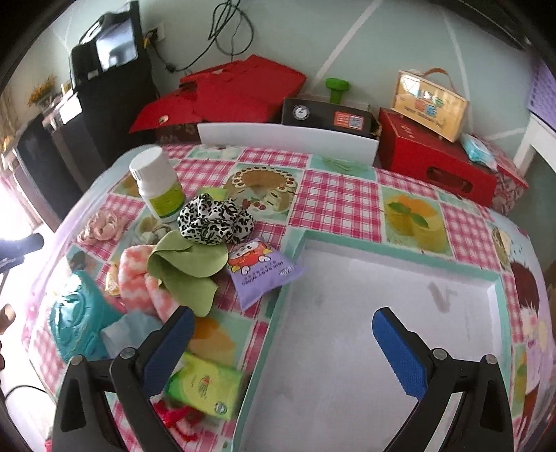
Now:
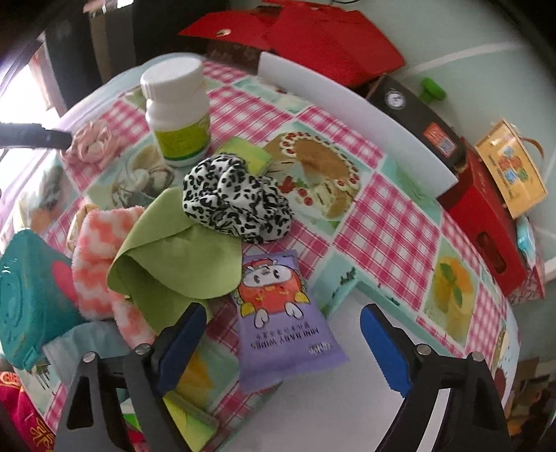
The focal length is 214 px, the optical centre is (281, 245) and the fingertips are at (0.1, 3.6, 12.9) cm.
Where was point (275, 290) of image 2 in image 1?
[250, 254]
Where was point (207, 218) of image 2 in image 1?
[198, 235]
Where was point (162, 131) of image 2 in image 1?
[153, 198]
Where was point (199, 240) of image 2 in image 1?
[198, 251]
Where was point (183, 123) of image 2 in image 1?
[165, 189]
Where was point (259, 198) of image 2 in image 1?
[223, 209]
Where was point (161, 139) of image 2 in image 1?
[154, 204]
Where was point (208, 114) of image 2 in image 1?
[178, 181]
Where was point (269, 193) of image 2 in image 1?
[229, 206]
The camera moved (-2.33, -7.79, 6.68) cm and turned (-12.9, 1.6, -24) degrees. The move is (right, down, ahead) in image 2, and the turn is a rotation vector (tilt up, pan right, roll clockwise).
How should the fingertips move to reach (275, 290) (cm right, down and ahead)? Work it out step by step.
In image 1: (250, 254)
Lens distortion: small
Without the rotation = (250, 254) rotated by (12.9, -1.6, 24) degrees = (252, 192)
Parallax in y = 192 - 290 = -98 px
Pixels from centre = 192 - 245 = -53 px
Depth = (focal length · move down - pixels from centre · move ahead) / parallax = (214 · (-7.79) - (-53) · 6.68) / (-98) = (-1667.06 - (-354.04)) / (-98) = -1313.02 / (-98) = 13.4 cm
Right of the camera = (x - centre x) · depth / focal length = (275 - 281) · 13.4 / 214 = -0.4 cm
Down from the camera = (y - centre y) · depth / focal length = (290 - 245) · 13.4 / 214 = 2.8 cm
Offset = (right, down, depth) - fingertips = (-0.4, 2.8, 13.4) - (0.1, 3.6, 12.9) = (-0.5, -0.8, 0.5) cm
If I closed now, would that point be between the fingertips? maybe
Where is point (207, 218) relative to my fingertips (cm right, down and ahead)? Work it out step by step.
In image 1: (198, 235)
Lens distortion: small
Without the rotation = (198, 235) rotated by (12.9, -1.6, 24) degrees = (209, 149)
Parallax in y = 149 - 218 = -69 px
Pixels from centre = 149 - 245 = -96 px
Depth = (focal length · move down - pixels from centre · move ahead) / parallax = (214 · (-7.79) - (-96) · 6.68) / (-69) = (-1667.06 - (-641.28)) / (-69) = -1025.78 / (-69) = 14.9 cm
Right of the camera ≈ -5.5 cm
Down from the camera ≈ -1.9 cm
Offset = (right, down, depth) - fingertips = (-5.5, -1.9, 14.9) - (0.1, 3.6, 12.9) = (-5.6, -5.5, 2.0) cm
If I closed now, would that point be between the fingertips? no
